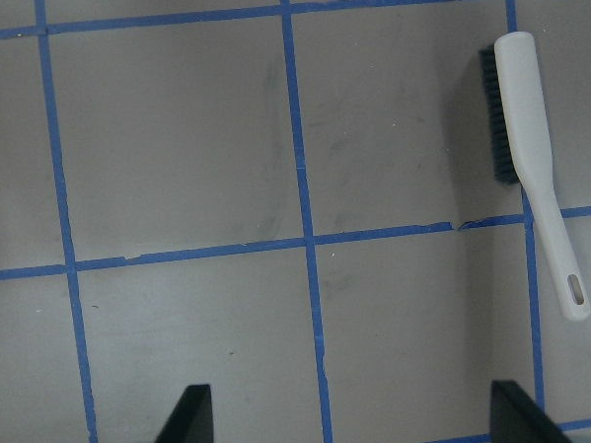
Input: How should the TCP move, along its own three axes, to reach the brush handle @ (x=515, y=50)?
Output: right 6.9 in; up 7.9 in; forward 11.3 in
